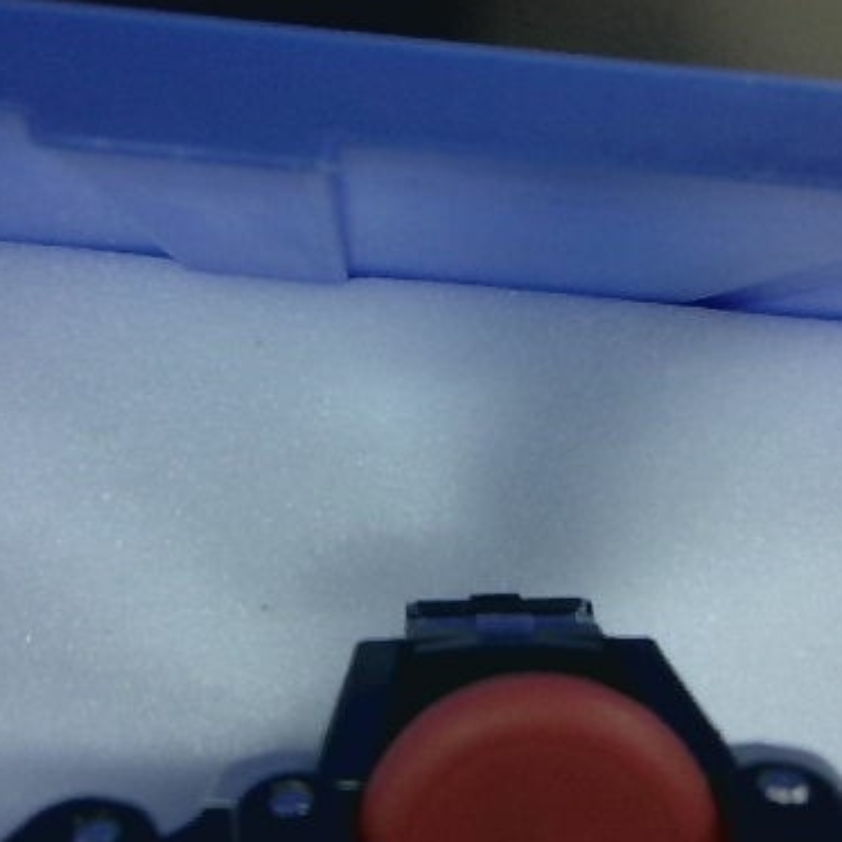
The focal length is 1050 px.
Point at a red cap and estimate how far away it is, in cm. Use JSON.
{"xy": [529, 768], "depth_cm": 11.0}
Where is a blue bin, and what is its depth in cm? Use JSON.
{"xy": [229, 147], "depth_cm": 10.6}
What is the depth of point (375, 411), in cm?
21.9
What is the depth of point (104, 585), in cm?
21.5
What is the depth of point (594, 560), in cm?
22.2
